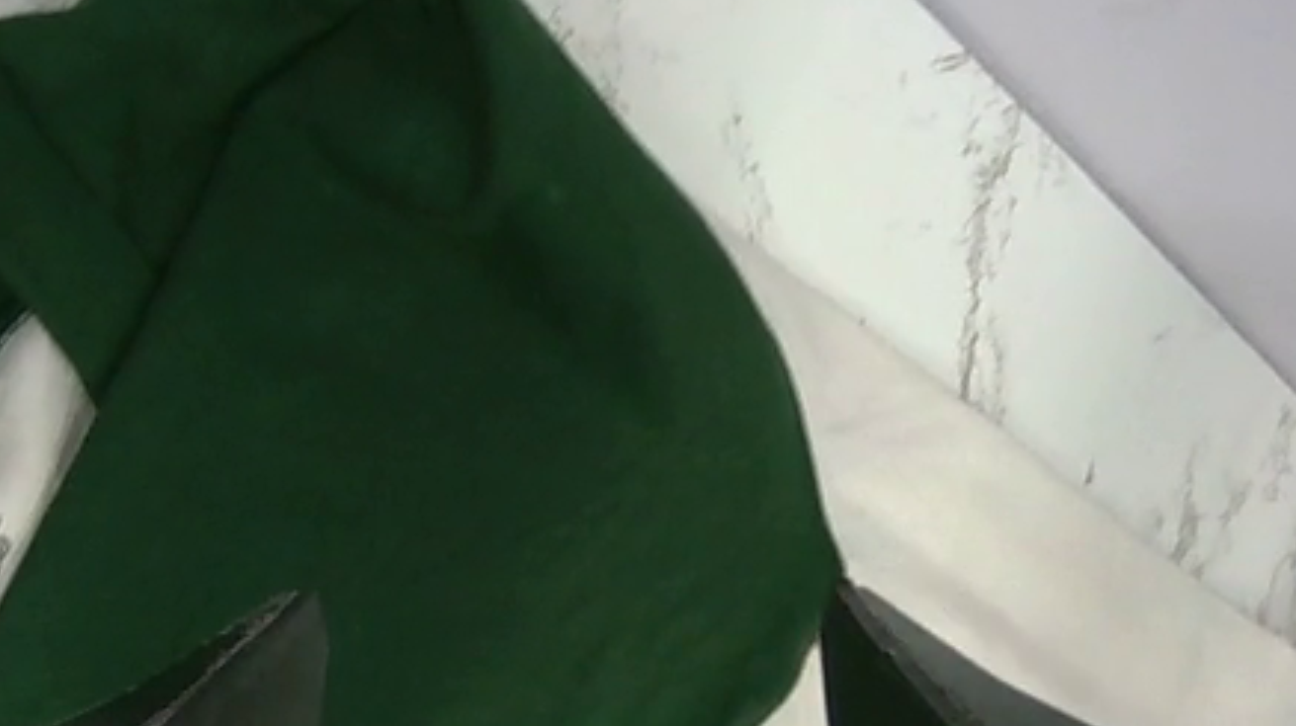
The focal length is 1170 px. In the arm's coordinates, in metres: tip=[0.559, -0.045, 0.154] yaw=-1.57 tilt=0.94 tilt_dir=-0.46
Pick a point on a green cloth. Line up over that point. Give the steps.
Green cloth: pixel (422, 357)
Where the gripper would land: (264, 522)
Gap right in the image ~ 0.039 m
Gap up in the image ~ 0.037 m
Image right, in the arm's axes = (cos(yaw), sin(yaw)) = (cos(-1.57), sin(-1.57)) = (0.001, -1.000)
Image up, in the arm's axes = (-sin(yaw), cos(yaw)) = (1.000, 0.001)
Move = gap right * image right + gap up * image up = 0.039 * (0.001, -1.000) + 0.037 * (1.000, 0.001) = (0.037, -0.039) m
Target = tip + move = (0.559, -0.045) + (0.037, -0.039) = (0.596, -0.084) m
Length of the move = sqrt(0.037**2 + (-0.039)**2) = 0.054 m
Lined up already (within 0.02 m)? 0.054 >= 0.02, so no
